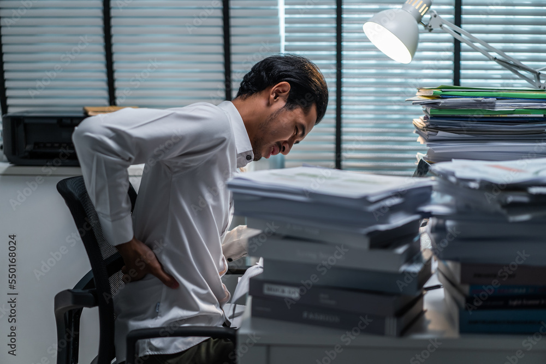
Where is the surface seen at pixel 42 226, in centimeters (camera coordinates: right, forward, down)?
(-108, 201, 21)

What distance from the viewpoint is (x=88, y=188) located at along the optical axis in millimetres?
1039

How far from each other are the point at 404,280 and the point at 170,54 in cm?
225

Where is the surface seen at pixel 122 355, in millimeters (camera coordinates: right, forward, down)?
(-416, 1188, 480)

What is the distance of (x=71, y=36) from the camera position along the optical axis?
2545 mm

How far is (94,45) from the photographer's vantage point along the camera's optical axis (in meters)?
2.54

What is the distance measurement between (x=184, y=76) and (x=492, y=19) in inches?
71.0

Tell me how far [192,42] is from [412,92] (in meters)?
1.33

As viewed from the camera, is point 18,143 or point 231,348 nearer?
point 231,348

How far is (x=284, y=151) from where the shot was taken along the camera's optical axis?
1438 mm

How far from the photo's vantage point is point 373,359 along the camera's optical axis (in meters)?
0.67

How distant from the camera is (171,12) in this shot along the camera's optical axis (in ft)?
8.21

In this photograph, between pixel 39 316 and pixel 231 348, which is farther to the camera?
pixel 39 316

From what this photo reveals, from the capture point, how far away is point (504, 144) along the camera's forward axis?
4.14 ft

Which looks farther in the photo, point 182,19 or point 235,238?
point 182,19

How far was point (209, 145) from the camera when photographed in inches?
43.4

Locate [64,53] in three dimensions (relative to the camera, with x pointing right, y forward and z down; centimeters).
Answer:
(-124, 255, -77)

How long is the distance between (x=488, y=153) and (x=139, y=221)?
1.03 metres

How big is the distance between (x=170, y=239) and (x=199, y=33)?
173cm

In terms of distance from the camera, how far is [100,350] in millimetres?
1117

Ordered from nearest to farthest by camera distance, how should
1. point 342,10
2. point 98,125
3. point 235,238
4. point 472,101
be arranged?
point 98,125 → point 472,101 → point 235,238 → point 342,10

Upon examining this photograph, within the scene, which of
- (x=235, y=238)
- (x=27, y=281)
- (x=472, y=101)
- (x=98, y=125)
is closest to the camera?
(x=98, y=125)

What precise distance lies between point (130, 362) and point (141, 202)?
42 cm
